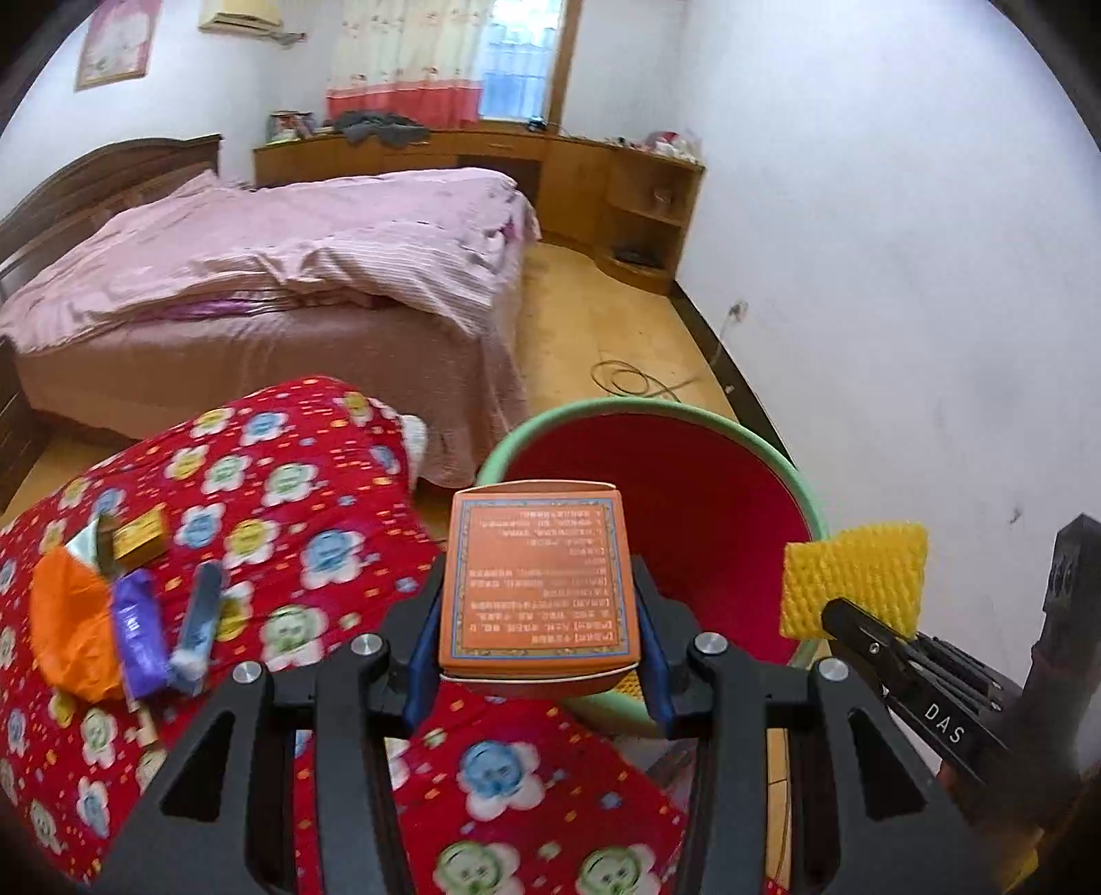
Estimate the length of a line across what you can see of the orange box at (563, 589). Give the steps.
True span ≈ 4.3 cm
Endpoints: (443, 589), (634, 589)
Apparent span = 634 − 443 = 191 px
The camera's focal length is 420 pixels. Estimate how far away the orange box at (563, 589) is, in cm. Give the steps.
Depth = focal length × true span ÷ apparent span = 420 × 4.3 ÷ 191 = 9.5 cm
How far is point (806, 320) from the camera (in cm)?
105.1
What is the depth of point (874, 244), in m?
0.721
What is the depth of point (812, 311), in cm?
101.7
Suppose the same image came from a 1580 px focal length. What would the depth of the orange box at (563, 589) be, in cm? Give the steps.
Depth = focal length × true span ÷ apparent span = 1580 × 4.3 ÷ 191 = 35.6 cm
